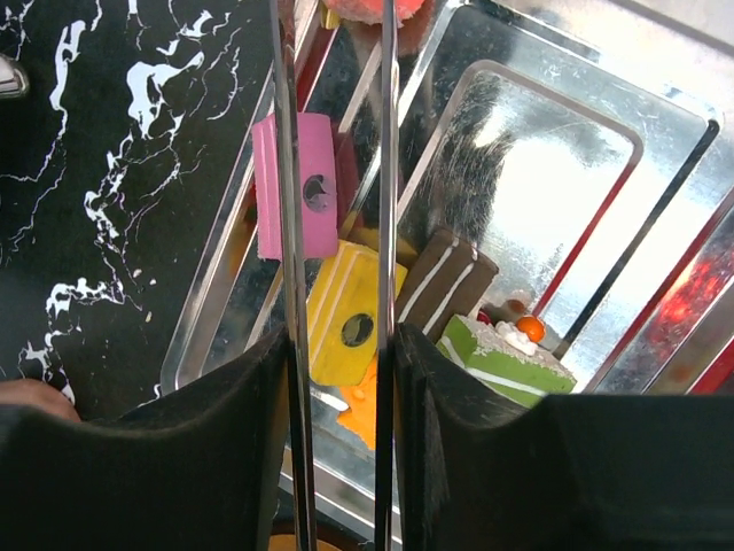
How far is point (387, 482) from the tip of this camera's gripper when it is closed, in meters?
0.049

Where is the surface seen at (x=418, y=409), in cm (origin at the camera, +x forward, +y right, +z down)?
(8.0, 0.9, 2.3)

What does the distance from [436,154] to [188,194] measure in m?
0.141

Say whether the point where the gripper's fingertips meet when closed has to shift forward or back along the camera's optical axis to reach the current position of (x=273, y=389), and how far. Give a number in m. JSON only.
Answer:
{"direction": "back", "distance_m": 0.050}

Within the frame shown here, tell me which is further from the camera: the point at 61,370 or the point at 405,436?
the point at 61,370

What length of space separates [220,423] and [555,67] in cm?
20.7

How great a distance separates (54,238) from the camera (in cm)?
28.4

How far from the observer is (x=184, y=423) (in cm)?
6.3

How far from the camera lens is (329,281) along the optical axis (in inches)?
8.38

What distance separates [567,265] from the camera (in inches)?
8.66

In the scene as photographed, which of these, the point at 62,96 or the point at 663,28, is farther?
the point at 62,96

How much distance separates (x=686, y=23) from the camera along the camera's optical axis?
0.187 m

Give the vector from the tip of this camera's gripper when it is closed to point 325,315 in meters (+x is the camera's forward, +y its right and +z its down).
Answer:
(0.062, -0.012, 0.000)

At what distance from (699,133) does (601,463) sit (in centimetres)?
22.2

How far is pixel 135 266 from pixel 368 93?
17.4 centimetres

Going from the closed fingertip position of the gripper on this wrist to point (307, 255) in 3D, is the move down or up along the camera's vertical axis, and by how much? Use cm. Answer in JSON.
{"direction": "up", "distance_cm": 2.8}

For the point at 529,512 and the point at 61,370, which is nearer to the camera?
the point at 529,512

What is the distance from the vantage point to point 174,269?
0.270 meters

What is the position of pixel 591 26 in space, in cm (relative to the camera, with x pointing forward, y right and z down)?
(19.4, 9.7, -11.0)

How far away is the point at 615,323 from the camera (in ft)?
0.727

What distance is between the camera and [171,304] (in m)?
0.276

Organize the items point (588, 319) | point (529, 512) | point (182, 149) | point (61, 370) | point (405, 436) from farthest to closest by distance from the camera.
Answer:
point (61, 370), point (182, 149), point (588, 319), point (405, 436), point (529, 512)

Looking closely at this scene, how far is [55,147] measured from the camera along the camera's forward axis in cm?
26.8

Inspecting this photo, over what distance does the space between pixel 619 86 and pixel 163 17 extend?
0.749ft

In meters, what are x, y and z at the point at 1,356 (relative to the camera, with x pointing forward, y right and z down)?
(0.319, -0.262, 0.055)

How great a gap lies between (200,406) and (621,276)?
207 millimetres

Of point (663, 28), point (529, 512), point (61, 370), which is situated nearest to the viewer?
point (529, 512)
